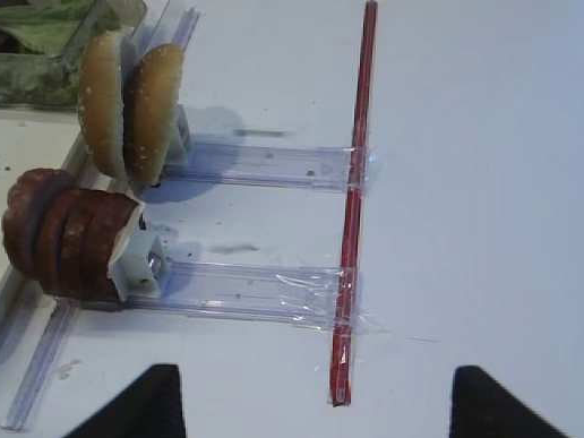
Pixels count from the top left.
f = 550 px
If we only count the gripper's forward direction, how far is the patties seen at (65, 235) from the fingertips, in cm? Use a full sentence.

Measured along the approach axis, the fingertips are short of the patties seen at (65, 235) by 17.9 cm.

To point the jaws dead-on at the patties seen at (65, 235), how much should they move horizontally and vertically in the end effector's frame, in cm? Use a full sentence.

Aligning the claw with the patties seen at (65, 235) in the tool frame takes 13.2 cm to the left and 2.5 cm down.

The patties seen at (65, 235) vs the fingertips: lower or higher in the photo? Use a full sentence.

In the photo, the patties seen at (65, 235) appears higher than the fingertips.

